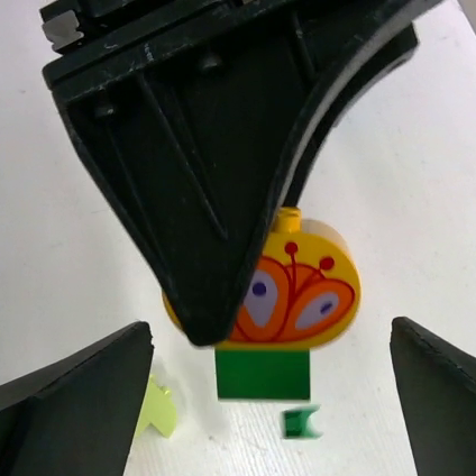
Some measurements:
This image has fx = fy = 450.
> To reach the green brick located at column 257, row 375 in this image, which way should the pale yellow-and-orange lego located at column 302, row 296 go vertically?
down
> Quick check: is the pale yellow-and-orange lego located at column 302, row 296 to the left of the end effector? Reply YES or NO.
NO
